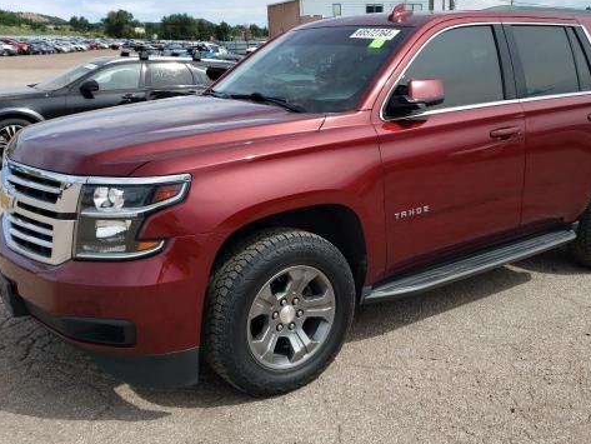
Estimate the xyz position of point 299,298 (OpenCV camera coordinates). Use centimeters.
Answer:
(2, 38, 331)

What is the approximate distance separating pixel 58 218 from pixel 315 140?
4.07 feet

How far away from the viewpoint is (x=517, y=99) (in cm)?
410

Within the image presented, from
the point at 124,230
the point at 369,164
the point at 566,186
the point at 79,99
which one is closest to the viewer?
the point at 124,230

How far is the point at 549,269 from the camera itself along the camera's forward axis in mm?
5111

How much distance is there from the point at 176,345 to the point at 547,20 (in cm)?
339

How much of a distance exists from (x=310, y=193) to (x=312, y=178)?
75 mm

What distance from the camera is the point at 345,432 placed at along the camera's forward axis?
304 cm

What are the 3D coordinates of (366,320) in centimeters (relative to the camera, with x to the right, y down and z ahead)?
(47, 64, 426)

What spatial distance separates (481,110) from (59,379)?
284 centimetres

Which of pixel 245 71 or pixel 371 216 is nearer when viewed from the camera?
pixel 371 216

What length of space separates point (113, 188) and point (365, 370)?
169 cm

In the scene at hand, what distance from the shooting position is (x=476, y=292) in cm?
466

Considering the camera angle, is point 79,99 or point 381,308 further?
point 79,99

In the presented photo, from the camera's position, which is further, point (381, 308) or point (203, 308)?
point (381, 308)

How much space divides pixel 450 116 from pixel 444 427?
1.73 metres

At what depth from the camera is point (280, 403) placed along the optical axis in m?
3.30

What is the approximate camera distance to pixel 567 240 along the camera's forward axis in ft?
14.9

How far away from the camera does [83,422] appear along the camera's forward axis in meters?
3.16

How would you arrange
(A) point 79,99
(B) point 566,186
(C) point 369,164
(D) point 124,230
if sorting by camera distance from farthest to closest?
(A) point 79,99, (B) point 566,186, (C) point 369,164, (D) point 124,230

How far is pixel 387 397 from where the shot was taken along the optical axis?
333 centimetres

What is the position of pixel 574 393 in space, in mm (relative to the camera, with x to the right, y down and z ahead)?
(1437, 883, 3310)

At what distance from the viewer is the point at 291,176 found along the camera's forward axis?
10.2 ft
